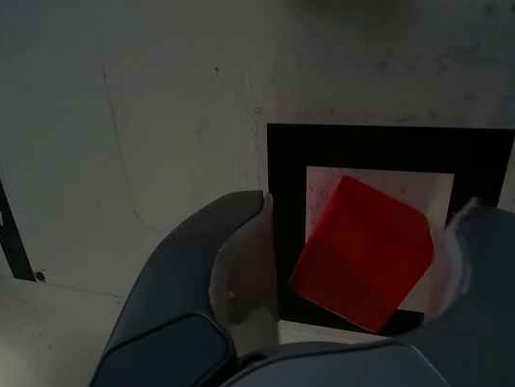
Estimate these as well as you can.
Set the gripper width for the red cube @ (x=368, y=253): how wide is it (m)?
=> 0.040 meters
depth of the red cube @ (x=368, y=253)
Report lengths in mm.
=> 131 millimeters
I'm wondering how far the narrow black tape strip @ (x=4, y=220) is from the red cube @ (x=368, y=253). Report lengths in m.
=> 0.234 meters
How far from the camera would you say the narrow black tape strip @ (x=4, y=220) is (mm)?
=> 240 millimeters
